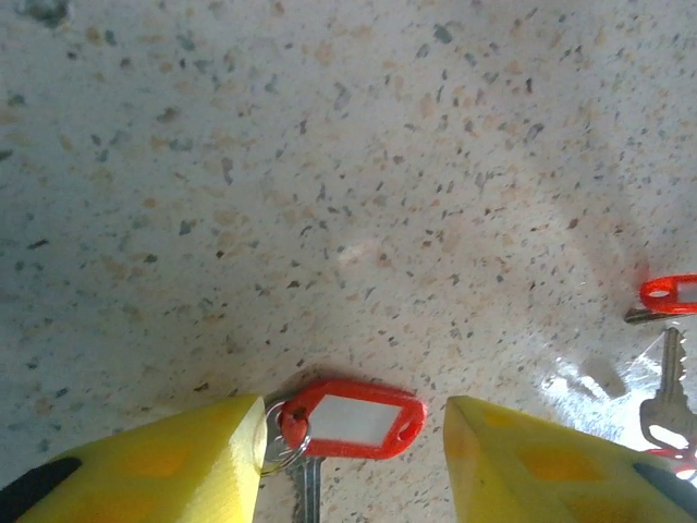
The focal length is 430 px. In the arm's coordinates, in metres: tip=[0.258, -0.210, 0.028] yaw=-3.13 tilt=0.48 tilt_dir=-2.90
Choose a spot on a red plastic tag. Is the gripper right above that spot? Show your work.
Red plastic tag: pixel (355, 418)
Going straight down, the gripper lands at: (322, 372)
Offset right in the image ≈ 0.009 m
Offset up in the image ≈ -0.017 m
Image right, in the arm's axes = (cos(yaw), sin(yaw)) = (cos(-3.13), sin(-3.13)) = (-1.000, -0.012)
Image up, in the arm's axes = (-sin(yaw), cos(yaw)) = (0.012, -1.000)
Move = offset right × image right + offset up × image up = 0.009 × (-1.000, -0.012) + (-0.017) × (0.012, -1.000) = (-0.009, 0.017) m
Target = tip + move = (0.258, -0.210) + (-0.009, 0.017) = (0.249, -0.193) m
Distance to move = √((-0.009)² + 0.017²) = 0.019 m
Lined up (within 0.02 m)? 0.019 < 0.02, so yes
